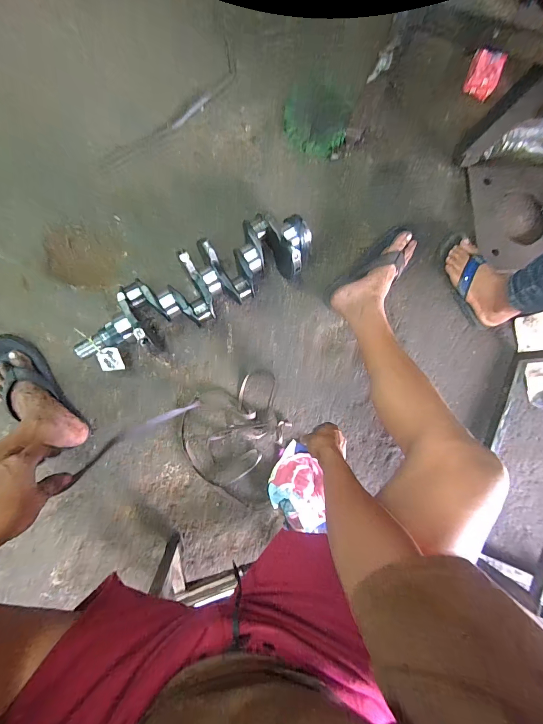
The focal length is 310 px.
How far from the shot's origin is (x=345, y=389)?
0.781 metres

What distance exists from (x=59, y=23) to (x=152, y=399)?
95.4cm

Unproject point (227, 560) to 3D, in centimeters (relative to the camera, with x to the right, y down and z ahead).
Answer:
(-10.4, 46.3, 71.9)

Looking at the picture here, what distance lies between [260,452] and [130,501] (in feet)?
1.025

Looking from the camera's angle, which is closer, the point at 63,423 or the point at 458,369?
the point at 63,423

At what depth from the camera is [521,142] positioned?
2.798 ft

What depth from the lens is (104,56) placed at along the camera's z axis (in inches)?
30.57

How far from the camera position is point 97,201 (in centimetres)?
74.2

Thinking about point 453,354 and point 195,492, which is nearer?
point 195,492

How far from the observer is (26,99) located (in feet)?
2.390

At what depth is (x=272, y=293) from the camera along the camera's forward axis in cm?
77.0

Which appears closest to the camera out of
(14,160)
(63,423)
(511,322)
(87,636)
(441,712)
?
(441,712)

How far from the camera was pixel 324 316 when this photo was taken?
787 millimetres

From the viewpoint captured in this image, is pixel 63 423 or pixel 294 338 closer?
pixel 63 423

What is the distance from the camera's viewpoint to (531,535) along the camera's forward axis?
2.744 ft

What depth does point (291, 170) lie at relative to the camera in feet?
2.649

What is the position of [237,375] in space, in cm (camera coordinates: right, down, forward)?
(-8.2, 3.4, 74.9)

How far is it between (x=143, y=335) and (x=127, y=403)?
0.664ft

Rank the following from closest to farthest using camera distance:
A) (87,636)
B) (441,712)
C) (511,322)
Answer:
(441,712) < (87,636) < (511,322)

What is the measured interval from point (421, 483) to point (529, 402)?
670 millimetres

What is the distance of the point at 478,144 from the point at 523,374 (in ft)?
2.032

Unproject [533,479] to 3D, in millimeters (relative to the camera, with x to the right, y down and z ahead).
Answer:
(721, 322, 848)

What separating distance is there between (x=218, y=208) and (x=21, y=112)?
497mm
